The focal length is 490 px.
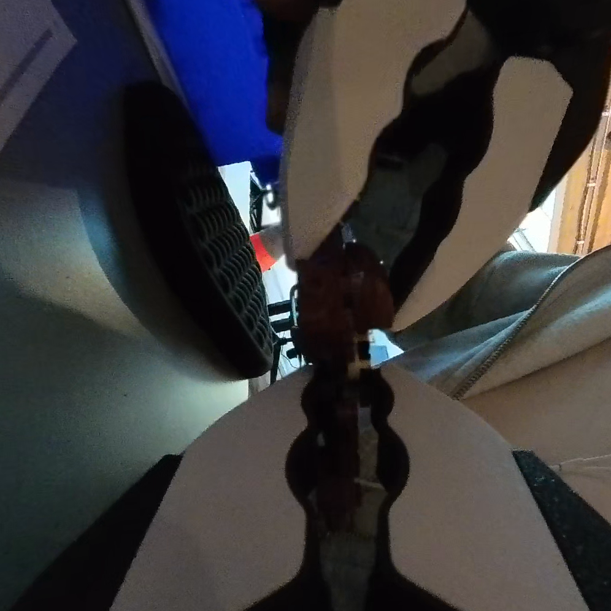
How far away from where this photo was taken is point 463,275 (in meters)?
0.14

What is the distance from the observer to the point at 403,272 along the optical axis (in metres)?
0.13

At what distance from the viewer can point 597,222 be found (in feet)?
14.77

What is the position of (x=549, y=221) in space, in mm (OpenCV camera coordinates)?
(2408, -742, 4849)

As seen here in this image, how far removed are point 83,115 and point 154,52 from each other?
14.2 cm

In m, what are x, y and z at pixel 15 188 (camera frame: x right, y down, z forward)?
(-0.081, -0.030, 0.159)

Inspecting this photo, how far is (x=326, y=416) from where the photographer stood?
117 mm

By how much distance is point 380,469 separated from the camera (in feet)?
0.34

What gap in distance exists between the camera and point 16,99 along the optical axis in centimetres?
17.6

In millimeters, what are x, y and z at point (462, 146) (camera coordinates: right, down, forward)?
(46, -42, 150)

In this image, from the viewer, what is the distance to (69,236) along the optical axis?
0.592ft

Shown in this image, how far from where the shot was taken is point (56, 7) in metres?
0.23

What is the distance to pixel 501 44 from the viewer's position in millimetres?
164
